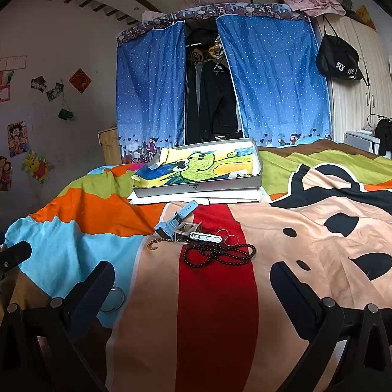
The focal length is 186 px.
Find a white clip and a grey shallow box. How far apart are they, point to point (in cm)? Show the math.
White clip: pixel (205, 237), depth ≈ 33.4 cm
Grey shallow box: pixel (196, 190), depth ≈ 46.3 cm
Gap in the image plane ≈ 10.1 cm
Depth gap = 46.3 - 33.4 = 12.9 cm
Distance = √(gap in the image plane² + depth gap²) = √(10.1² + 12.9²) = 16.4 cm
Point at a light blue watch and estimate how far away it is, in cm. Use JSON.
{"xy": [176, 219], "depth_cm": 39.8}
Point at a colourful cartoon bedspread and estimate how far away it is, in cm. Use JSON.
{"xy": [316, 256], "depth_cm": 25.9}
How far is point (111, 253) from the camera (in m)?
0.33
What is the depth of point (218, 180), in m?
0.42
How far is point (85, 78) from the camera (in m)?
1.86
